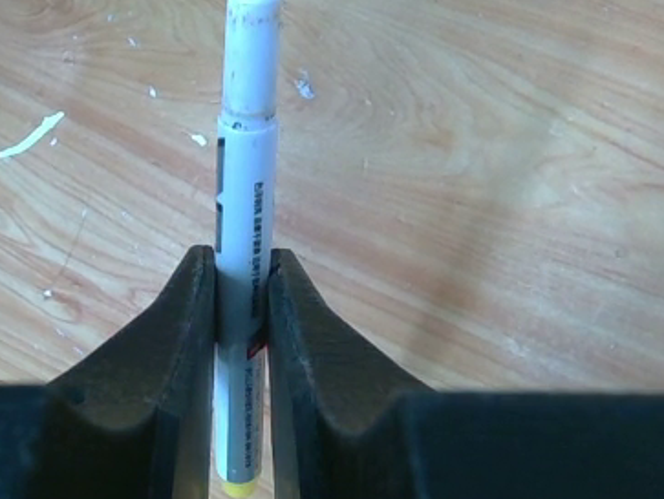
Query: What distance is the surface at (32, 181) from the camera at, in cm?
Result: 26.8
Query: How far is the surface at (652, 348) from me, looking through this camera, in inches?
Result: 9.1
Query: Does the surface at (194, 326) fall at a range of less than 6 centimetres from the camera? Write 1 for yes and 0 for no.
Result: 0
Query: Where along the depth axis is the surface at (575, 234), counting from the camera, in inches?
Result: 9.2
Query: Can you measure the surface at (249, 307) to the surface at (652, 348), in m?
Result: 0.152
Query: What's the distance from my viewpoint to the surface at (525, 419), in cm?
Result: 3.6
